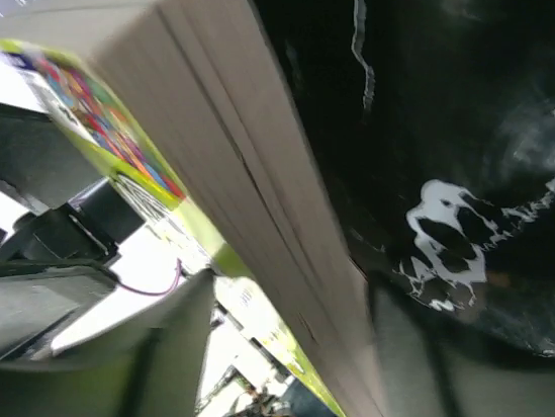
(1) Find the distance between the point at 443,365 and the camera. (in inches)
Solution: 2.6 inches.
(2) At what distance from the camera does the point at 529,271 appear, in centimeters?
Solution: 8.8 centimeters.
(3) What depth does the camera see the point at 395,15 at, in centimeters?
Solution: 6.9 centimeters.
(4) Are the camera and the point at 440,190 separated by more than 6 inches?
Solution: No.
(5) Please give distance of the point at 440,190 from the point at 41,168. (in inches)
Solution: 7.4 inches.
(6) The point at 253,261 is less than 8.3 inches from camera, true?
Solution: Yes.
